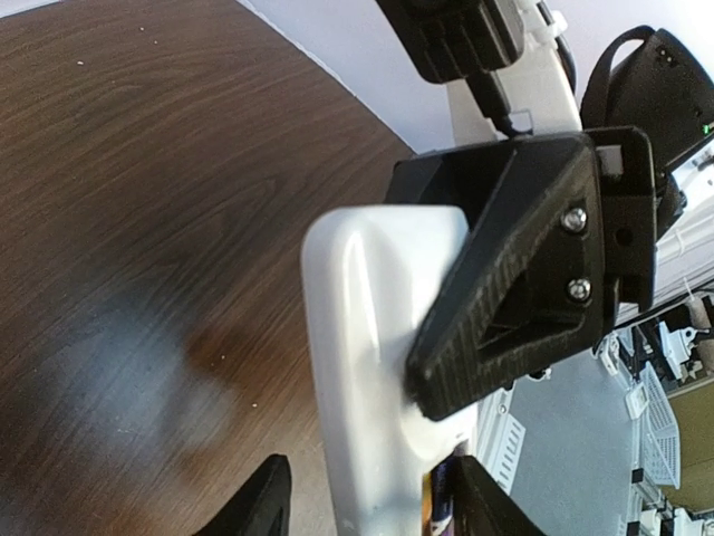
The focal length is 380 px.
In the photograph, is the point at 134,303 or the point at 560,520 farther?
the point at 560,520

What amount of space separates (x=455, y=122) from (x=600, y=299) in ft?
0.29

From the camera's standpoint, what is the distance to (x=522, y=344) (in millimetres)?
86

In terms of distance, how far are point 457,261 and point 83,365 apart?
248mm

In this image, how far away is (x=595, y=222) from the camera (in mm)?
92

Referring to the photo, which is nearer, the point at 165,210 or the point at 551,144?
the point at 551,144

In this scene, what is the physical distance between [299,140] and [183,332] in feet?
0.87

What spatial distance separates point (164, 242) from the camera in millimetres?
270

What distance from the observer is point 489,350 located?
0.08 m

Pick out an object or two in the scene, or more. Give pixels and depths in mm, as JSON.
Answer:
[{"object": "remote control", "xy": [368, 335], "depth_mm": 67}]

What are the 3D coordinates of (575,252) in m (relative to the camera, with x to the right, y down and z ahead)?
(0.058, -0.007, 0.093)

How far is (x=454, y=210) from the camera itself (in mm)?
86

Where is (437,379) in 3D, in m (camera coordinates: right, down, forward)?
(0.013, 0.018, 0.065)

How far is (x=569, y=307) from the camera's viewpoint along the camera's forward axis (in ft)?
0.33

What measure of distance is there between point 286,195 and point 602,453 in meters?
0.62

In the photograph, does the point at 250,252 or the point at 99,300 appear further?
the point at 250,252

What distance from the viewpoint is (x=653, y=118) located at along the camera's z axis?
0.404 feet

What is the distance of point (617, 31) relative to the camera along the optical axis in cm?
35.4
